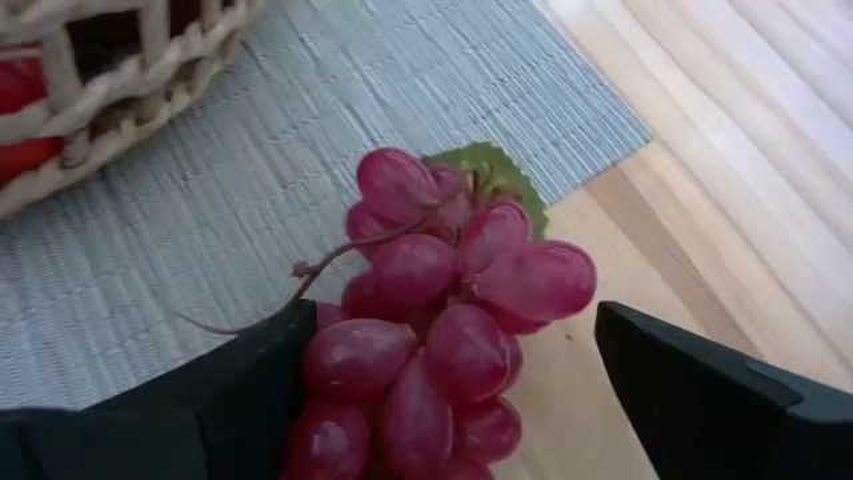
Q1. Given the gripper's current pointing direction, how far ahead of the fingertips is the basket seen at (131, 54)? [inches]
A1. 1.0 in

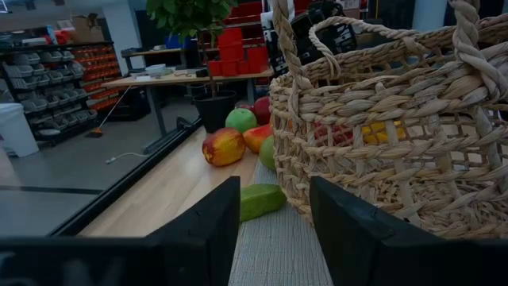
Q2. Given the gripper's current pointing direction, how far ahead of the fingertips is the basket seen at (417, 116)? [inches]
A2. 2.7 in

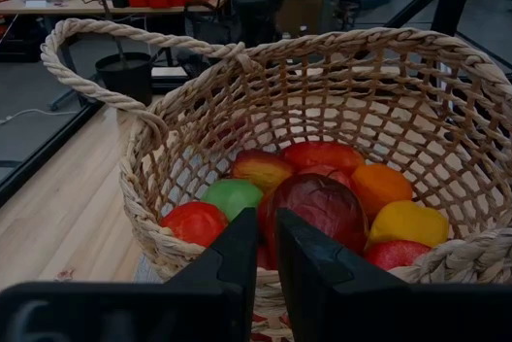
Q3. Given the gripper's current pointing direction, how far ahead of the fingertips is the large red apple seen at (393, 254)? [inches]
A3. 3.9 in

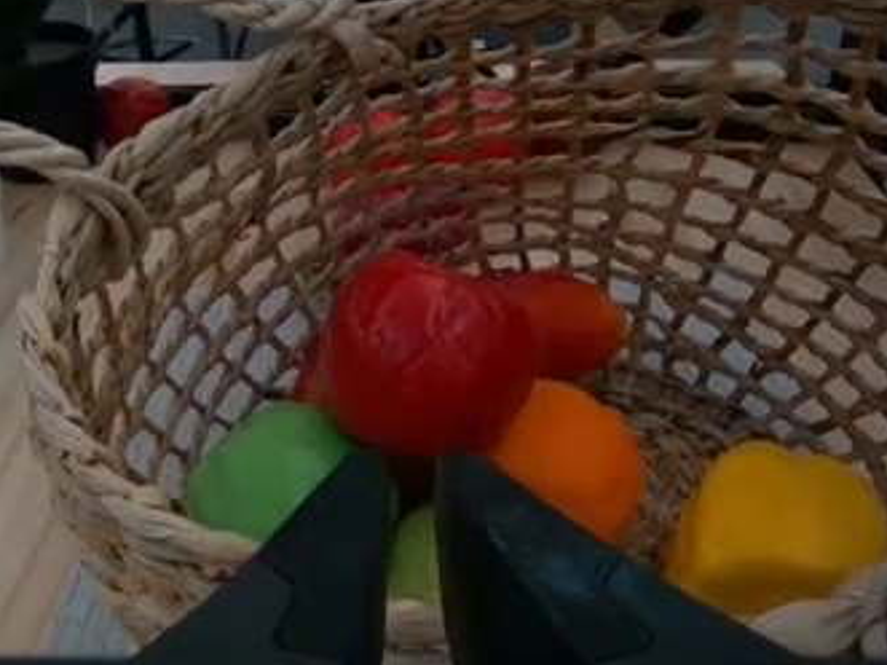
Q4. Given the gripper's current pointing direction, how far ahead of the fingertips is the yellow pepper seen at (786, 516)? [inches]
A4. 6.3 in

